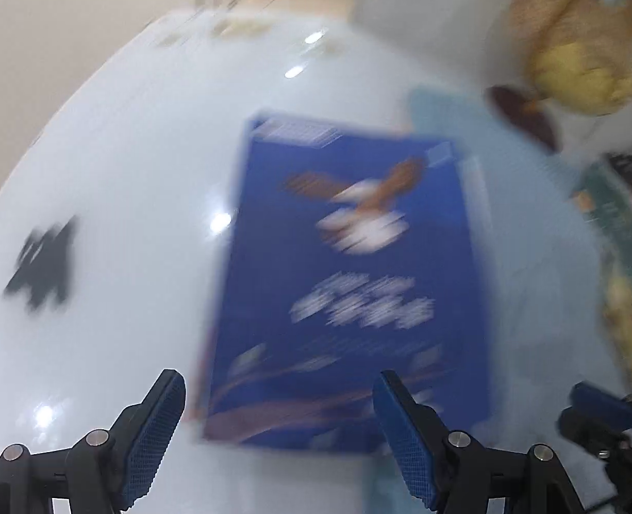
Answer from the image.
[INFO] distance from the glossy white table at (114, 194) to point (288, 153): 14.2 centimeters
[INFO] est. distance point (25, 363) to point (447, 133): 42.1 centimeters
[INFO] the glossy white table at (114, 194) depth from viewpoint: 21.4 centimeters
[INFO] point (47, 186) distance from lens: 20.8 centimeters
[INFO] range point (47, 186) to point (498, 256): 39.8 centimeters
